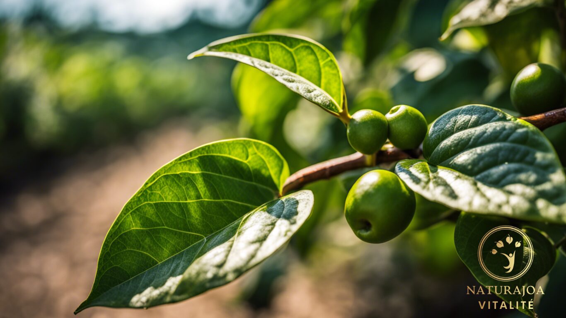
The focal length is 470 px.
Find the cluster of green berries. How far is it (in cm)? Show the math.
Pixel: (383, 187)
Edge pixels: (373, 242), (391, 108)
Span in the image = √((391 − 373)² + (242 − 108)²) = 135 px
Physical span ≈ 3.2 cm
Distance = focal length × physical span ÷ span in the image = 470 × 3.2 ÷ 135 = 11.1 cm
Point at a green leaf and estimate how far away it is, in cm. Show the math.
Pixel: (197, 225)
Edge pixels: (77, 310), (287, 169)
Span in the image = √((287 − 77)² + (310 − 169)²) = 253 px
Physical span ≈ 6.3 cm
Distance = focal length × physical span ÷ span in the image = 470 × 6.3 ÷ 253 = 11.7 cm
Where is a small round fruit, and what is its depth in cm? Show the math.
Pixel: (379, 206)
Edge pixels: (364, 241), (394, 173)
Span in the image = √((394 − 364)² + (241 − 173)²) = 74 px
Physical span ≈ 1.7 cm
Distance = focal length × physical span ÷ span in the image = 470 × 1.7 ÷ 74 = 10.8 cm
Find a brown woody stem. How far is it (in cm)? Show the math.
Pixel: (340, 167)
Edge pixels: (284, 183), (417, 151)
Span in the image = √((417 − 284)² + (183 − 151)²) = 137 px
Physical span ≈ 3.9 cm
Distance = focal length × physical span ÷ span in the image = 470 × 3.9 ÷ 137 = 13.4 cm
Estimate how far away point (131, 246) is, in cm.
11.7
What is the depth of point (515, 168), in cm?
9.7
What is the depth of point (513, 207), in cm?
9.0
